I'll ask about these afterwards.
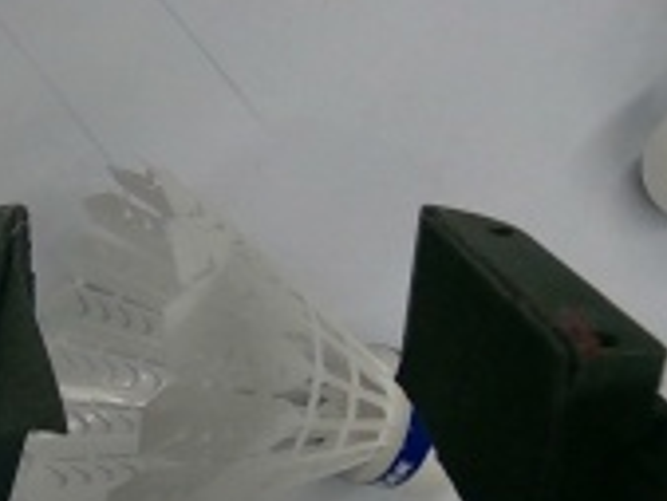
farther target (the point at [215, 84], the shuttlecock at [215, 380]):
the point at [215, 84]
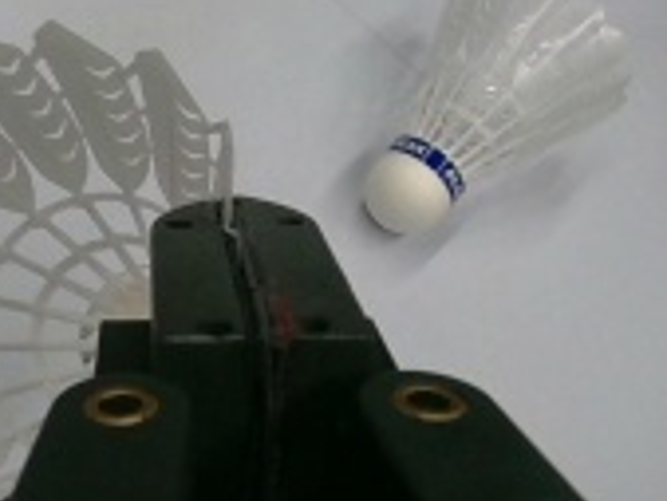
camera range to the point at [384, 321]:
26.1 centimeters
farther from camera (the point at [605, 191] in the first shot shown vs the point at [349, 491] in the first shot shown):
the point at [605, 191] in the first shot shown
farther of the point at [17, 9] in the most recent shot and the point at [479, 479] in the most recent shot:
the point at [17, 9] in the most recent shot
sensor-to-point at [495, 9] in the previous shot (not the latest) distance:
20.8 centimeters
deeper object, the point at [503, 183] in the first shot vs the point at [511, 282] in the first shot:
the point at [503, 183] in the first shot
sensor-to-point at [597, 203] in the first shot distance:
20.4 centimeters
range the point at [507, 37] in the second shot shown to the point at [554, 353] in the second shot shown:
9.6 centimeters
